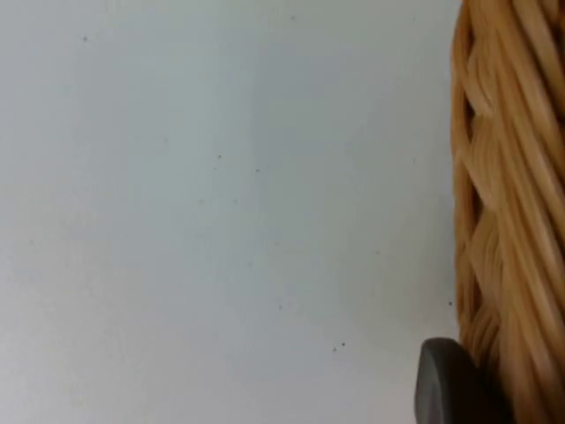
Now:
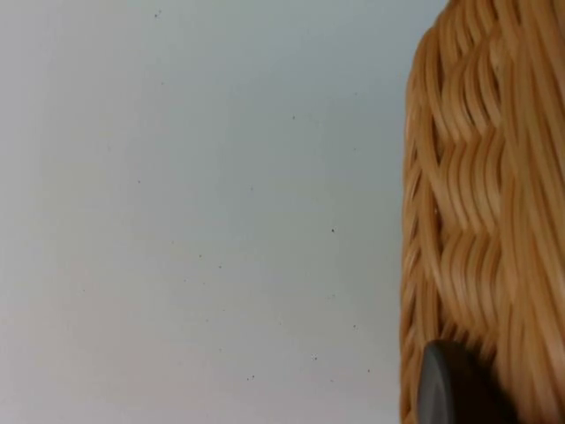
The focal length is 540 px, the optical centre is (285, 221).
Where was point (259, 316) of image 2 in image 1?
[348, 242]
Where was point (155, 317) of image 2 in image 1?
[166, 266]
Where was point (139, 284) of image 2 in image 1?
[128, 215]
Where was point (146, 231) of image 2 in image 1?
[125, 120]
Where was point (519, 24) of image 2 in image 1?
moved
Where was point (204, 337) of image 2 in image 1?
[255, 289]
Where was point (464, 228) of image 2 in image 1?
moved
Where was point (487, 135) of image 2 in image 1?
moved
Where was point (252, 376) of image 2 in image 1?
[347, 344]
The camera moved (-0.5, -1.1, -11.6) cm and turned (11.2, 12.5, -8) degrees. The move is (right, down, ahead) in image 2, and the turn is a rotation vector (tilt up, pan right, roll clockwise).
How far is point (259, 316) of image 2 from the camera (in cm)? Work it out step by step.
In image 1: (348, 242)
Lens distortion: small
With the camera's turn undone = (348, 242) rotated by (-11.2, -12.5, 8) degrees = (219, 350)
Shift in x = 219 - 259 = -40 px
Pixels from centre = 219 - 285 = -66 px
Depth = (focal length * move right - pixels from centre * move ahead) / shift = (540 * (-0.5) - (-66) * (-11.6)) / (-40) = (-270 - 765.6) / (-40) = -1035.6 / (-40) = 25.9 cm
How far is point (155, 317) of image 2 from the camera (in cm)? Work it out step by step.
In image 1: (166, 266)
Lens distortion: small
With the camera's turn undone = (166, 266) rotated by (-11.2, -12.5, 8) degrees = (13, 355)
Shift in x = 13 - 155 = -142 px
Pixels from centre = 13 - 285 = -272 px
Depth = (focal length * move right - pixels from centre * move ahead) / shift = (540 * (-0.5) - (-272) * (-11.6)) / (-142) = (-270 - 3155.2) / (-142) = -3425.2 / (-142) = 24.1 cm
